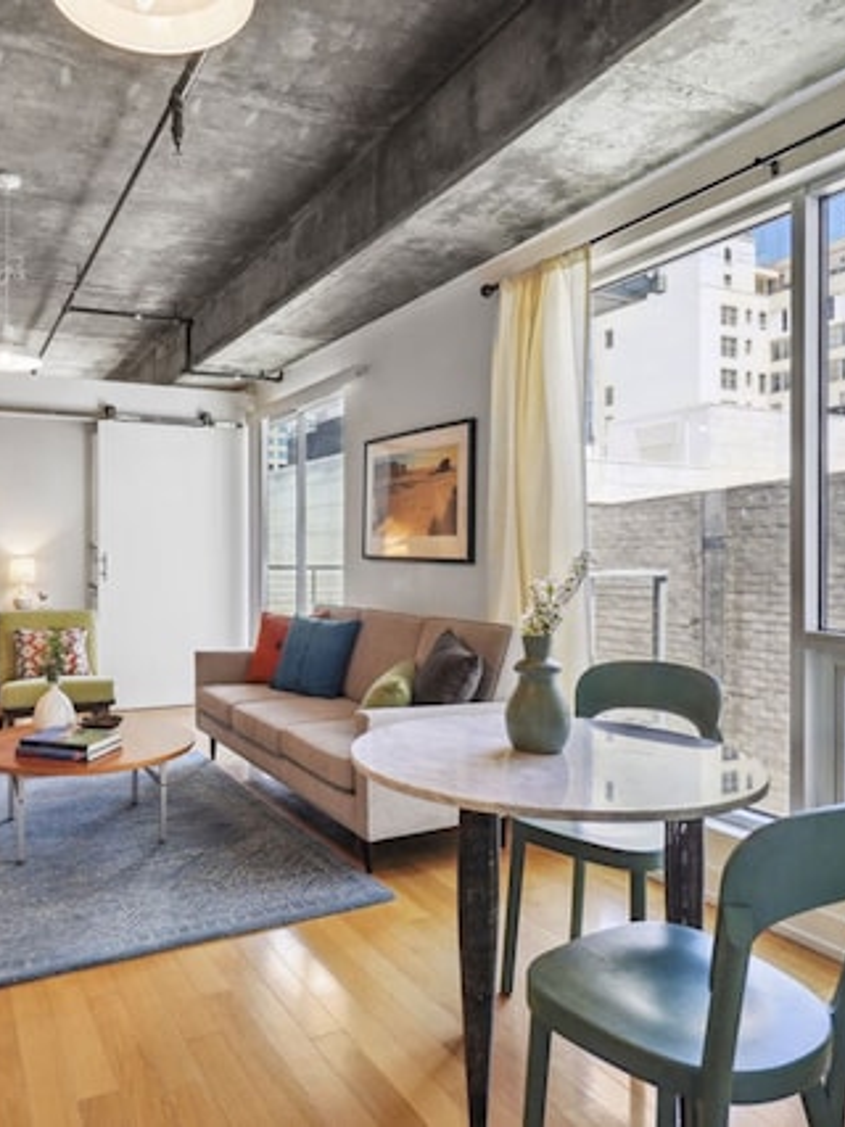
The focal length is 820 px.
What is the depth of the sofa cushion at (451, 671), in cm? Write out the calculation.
Opposite edges: (447, 629), (447, 704)
Actual size ~ 30.8 cm
Size in pixels = 704 - 629 = 75 px
Depth = focal length * actual size / size in pixels = 820 * 30.8 / 75 = 336.7 cm
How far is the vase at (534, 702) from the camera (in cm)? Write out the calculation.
Opposite edges: (538, 633), (538, 756)
Actual size ~ 28.2 cm
Size in pixels = 756 - 633 = 123 px
Depth = focal length * actual size / size in pixels = 820 * 28.2 / 123 = 188.0 cm
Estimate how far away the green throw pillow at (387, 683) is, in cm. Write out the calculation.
Opposite edges: (360, 702), (412, 701)
Actual size ~ 21.5 cm
Size in pixels = sqrt((412 - 360)**2 + (702 - 701)**2) = 52 px
Depth = focal length * actual size / size in pixels = 820 * 21.5 / 52 = 339.0 cm
